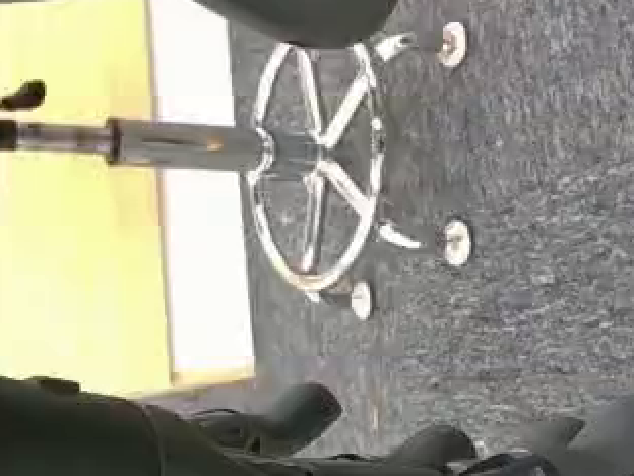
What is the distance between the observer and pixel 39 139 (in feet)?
2.833

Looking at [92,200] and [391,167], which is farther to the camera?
[92,200]

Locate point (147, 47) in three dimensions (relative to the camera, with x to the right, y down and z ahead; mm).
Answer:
(-248, -282, 1373)

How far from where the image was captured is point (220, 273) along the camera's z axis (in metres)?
1.359

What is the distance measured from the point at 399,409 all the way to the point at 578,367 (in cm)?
29.4

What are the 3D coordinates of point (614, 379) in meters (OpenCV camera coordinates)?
(0.255, 0.121, 0.725)

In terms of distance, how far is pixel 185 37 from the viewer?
136.3 centimetres

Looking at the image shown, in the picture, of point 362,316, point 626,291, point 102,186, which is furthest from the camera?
point 102,186

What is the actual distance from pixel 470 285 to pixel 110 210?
0.620 meters

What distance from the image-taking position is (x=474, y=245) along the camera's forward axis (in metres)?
0.883

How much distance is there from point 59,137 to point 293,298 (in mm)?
446

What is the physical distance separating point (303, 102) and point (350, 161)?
0.432ft

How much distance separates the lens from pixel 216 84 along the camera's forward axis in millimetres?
1367

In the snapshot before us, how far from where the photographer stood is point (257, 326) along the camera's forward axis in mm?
1328

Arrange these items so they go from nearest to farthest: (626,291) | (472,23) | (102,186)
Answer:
(626,291) < (472,23) < (102,186)

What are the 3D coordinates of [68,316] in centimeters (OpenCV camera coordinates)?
(-34.5, 11.2, 127.8)

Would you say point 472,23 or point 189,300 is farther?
point 189,300

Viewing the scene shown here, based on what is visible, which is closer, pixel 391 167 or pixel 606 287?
pixel 606 287

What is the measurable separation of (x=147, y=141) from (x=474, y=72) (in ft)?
1.078

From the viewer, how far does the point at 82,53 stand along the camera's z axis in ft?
4.358

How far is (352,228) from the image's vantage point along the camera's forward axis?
1.052 metres

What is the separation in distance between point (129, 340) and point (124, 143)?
50.7 cm

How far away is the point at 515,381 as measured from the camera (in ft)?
2.743
